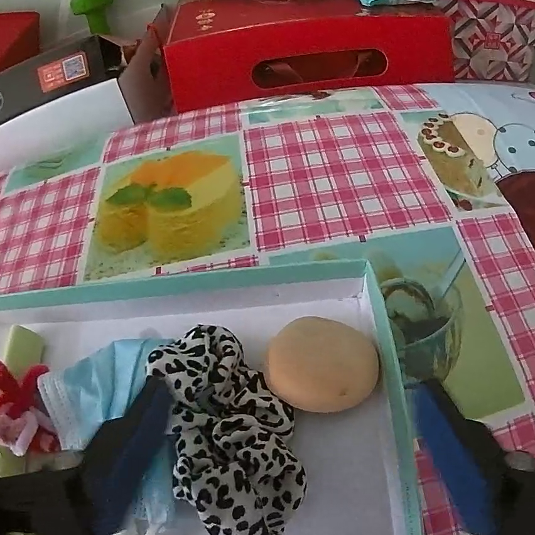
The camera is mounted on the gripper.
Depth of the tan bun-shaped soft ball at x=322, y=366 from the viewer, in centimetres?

approx. 15.3 centimetres

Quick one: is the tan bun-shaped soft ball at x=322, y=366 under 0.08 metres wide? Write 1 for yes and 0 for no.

1

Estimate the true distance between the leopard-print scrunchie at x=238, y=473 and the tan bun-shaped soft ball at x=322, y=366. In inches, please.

approx. 2.2 inches

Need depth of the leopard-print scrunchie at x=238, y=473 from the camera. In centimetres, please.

approx. 11.4 centimetres

